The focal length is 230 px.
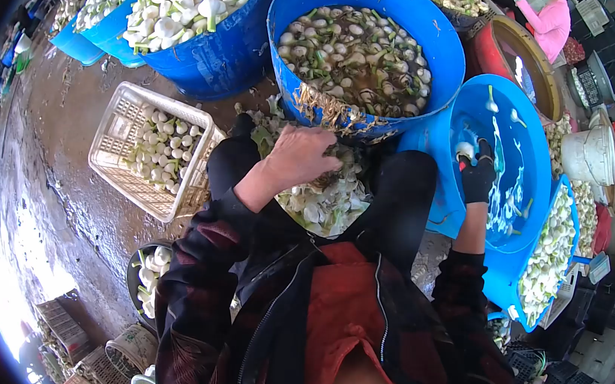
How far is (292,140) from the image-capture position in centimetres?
31.9

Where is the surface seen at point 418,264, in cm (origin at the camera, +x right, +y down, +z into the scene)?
(51.0, 34.3, 95.1)

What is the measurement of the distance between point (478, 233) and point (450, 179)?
0.657 feet

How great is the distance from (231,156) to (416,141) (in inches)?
22.33

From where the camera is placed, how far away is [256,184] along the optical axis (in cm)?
28.6

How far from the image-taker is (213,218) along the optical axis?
10.96 inches

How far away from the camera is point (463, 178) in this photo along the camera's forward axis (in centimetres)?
36.9

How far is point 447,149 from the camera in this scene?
489 millimetres

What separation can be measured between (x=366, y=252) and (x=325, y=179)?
0.287 meters

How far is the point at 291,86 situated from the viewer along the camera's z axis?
53.9 cm

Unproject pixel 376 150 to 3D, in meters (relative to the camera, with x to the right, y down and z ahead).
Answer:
(0.289, -0.175, 0.935)

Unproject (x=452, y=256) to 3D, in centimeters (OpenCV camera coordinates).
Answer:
(27.8, 12.8, 37.2)

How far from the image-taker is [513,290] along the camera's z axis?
1.818ft

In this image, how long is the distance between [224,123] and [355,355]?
0.954 m

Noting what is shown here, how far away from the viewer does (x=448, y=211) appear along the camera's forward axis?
56.2 centimetres

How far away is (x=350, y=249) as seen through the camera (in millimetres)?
450
